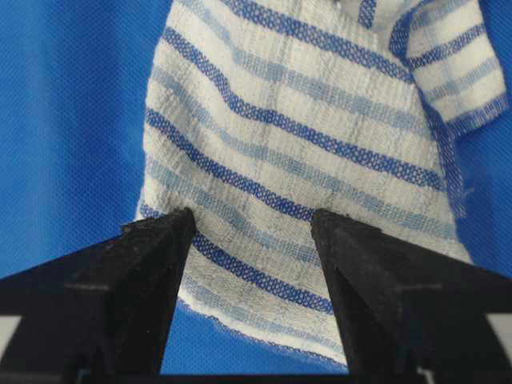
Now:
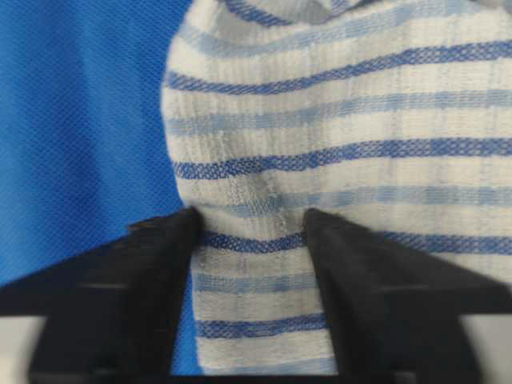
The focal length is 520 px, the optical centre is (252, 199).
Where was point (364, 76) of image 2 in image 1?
out of view
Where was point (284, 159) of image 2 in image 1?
out of view
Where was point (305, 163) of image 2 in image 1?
out of view
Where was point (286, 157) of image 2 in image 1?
out of view
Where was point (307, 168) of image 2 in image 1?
out of view
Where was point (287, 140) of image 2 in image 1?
out of view
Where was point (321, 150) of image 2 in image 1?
out of view
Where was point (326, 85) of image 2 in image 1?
out of view
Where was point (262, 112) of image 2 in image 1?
out of view
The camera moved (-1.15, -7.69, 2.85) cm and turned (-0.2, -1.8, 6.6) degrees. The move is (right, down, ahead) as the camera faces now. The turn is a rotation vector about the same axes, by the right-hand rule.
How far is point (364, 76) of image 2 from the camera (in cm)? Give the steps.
Same point in image 1: out of view, so can't triangulate
Depth by eye ≈ 15.6 cm
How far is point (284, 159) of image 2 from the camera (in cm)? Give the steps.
Same point in image 1: out of view, so can't triangulate
Depth by eye ≈ 15.9 cm
